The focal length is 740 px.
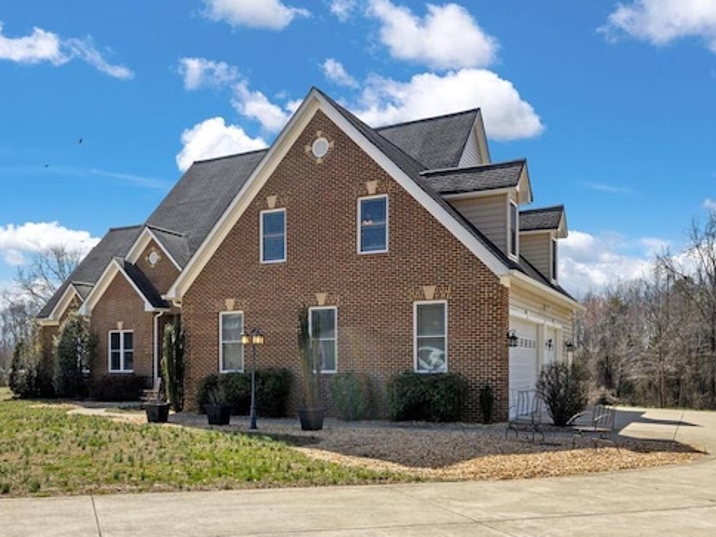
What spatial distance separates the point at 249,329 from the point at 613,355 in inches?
950

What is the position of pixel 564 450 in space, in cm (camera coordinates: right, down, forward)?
(350, 309, 1271)

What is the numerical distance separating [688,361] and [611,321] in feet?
31.3

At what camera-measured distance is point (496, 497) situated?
883 cm

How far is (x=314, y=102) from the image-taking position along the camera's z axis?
754 inches

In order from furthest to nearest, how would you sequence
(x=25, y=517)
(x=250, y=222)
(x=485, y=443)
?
1. (x=250, y=222)
2. (x=485, y=443)
3. (x=25, y=517)

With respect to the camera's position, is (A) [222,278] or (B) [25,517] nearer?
(B) [25,517]

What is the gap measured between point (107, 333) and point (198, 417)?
11.0m

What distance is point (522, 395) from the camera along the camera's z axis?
18.7 m

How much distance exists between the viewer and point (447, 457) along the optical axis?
38.5ft

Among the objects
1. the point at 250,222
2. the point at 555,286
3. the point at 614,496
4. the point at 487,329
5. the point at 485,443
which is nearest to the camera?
the point at 614,496

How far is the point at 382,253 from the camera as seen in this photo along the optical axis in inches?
715

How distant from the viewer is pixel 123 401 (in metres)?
27.3

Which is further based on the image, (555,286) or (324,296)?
(555,286)

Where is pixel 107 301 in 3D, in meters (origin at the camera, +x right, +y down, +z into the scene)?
(-9.87, 1.28, 28.63)

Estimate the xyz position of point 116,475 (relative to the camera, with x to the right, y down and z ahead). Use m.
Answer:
(-3.23, 2.77, 9.76)

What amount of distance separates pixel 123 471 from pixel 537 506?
5.61 m

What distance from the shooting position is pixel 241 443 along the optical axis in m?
13.5

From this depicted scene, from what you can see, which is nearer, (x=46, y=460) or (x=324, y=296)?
(x=46, y=460)

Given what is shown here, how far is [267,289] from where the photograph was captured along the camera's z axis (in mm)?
19803

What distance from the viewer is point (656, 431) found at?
17016 mm

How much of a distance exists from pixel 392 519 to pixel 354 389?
10.8m

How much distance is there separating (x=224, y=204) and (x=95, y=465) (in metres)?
20.7
